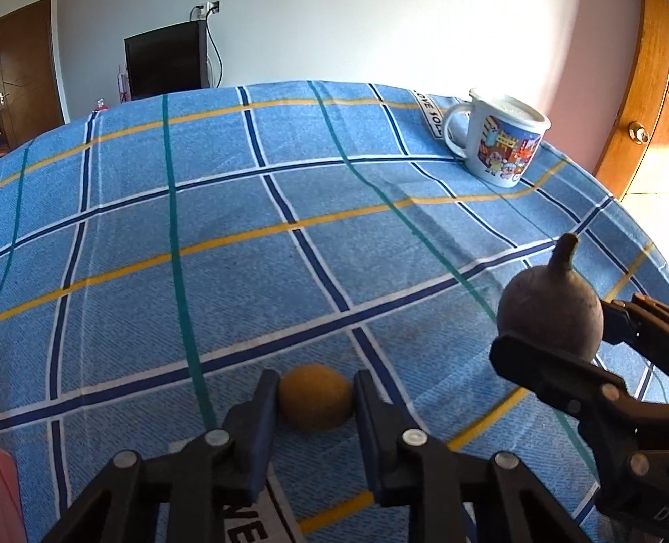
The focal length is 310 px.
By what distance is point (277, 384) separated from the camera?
0.346ft

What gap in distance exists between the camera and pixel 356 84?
317mm

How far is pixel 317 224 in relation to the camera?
8.00 inches

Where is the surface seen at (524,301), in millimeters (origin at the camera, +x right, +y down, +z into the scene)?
(69, 9, 97)

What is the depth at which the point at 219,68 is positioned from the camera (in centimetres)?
120.3

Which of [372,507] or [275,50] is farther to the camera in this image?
[275,50]

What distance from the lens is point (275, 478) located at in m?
0.094

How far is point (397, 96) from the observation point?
332 mm

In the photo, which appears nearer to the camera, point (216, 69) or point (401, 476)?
point (401, 476)

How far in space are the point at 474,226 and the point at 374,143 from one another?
136 millimetres

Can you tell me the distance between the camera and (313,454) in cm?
10.3

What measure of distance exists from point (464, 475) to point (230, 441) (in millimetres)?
63

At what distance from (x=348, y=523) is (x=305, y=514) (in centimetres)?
1.6

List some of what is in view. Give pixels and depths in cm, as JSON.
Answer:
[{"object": "small yellow-brown fruit", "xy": [316, 396], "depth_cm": 9.9}, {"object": "blue checked cloth", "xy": [224, 239], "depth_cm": 18.1}]

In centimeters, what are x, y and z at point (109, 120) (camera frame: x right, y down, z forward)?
(-20.7, -15.0, 20.8)

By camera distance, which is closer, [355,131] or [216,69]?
[355,131]

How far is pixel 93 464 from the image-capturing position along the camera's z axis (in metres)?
0.077

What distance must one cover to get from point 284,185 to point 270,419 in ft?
0.621
